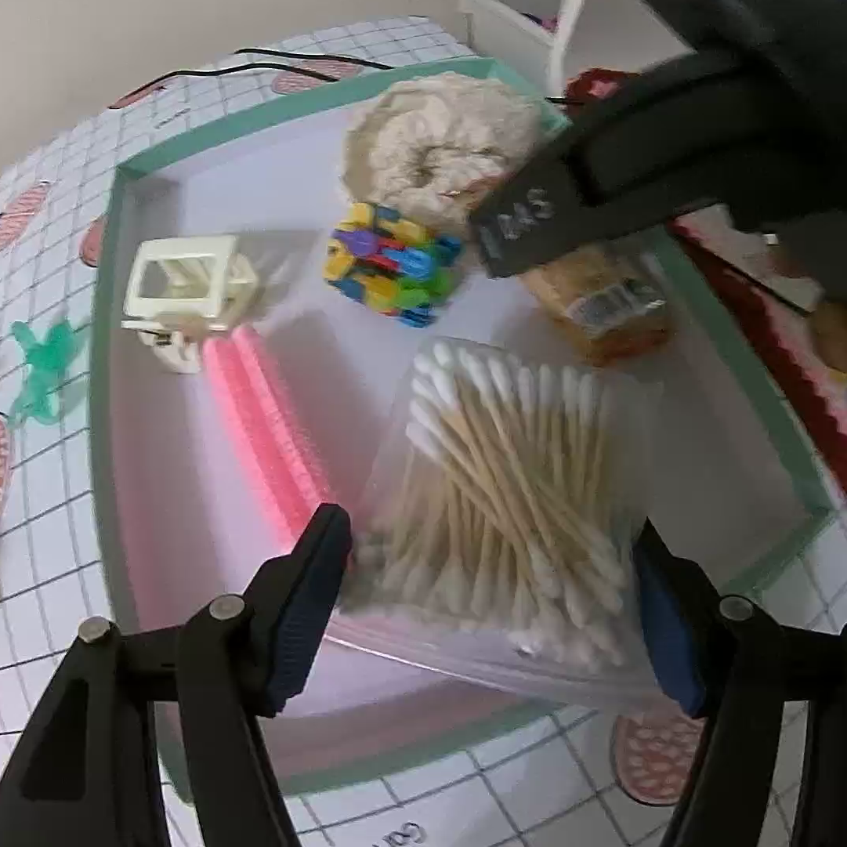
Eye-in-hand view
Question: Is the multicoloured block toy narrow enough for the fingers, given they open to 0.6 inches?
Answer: No

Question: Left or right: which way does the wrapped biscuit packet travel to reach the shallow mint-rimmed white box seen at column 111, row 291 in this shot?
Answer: Left

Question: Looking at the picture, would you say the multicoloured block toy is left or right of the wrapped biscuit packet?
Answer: Left

